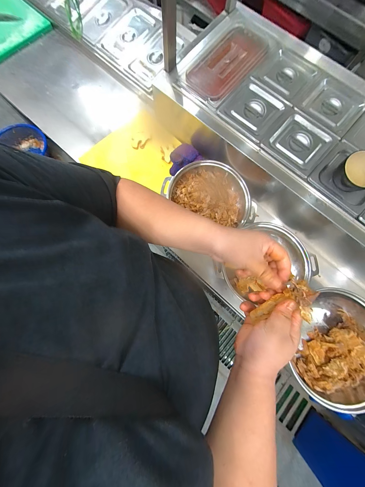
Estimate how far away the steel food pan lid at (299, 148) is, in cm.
54.5
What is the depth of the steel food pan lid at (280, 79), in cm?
56.9
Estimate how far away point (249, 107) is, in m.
0.552
